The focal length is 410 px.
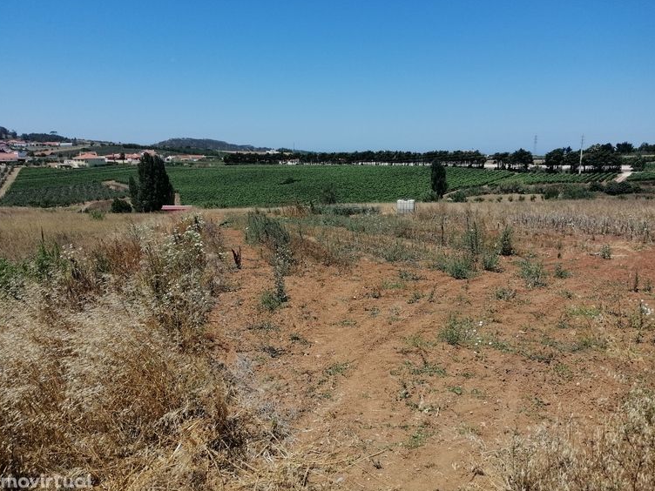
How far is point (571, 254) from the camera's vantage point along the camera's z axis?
10.9 m

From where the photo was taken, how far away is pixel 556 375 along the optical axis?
4454 millimetres

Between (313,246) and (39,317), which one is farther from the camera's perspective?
(313,246)

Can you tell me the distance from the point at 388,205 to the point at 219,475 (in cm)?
2746

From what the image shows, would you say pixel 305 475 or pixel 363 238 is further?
pixel 363 238

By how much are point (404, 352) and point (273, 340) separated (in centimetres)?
171

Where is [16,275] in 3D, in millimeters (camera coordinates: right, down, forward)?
(-4731, 459, 6292)

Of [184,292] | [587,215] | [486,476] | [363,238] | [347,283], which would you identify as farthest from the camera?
[587,215]

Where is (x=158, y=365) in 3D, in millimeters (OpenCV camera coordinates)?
(-1464, 1043, 3574)

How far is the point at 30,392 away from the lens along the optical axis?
3155mm

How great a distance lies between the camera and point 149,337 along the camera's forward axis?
3911mm

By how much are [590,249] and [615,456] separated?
34.6 ft

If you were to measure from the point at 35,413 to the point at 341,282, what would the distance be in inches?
218

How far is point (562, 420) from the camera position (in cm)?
365

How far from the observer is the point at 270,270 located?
853cm

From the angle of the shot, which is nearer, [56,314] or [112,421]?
[112,421]

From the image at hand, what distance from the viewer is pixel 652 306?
649cm

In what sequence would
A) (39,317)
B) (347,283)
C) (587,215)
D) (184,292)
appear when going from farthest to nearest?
(587,215) → (347,283) → (184,292) → (39,317)

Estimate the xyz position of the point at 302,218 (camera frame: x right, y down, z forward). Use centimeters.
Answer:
(-102, -110, 1681)

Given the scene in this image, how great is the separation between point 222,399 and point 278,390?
2.82ft

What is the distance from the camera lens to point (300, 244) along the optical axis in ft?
33.3

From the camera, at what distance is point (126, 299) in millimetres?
4947

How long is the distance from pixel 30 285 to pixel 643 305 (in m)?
8.97
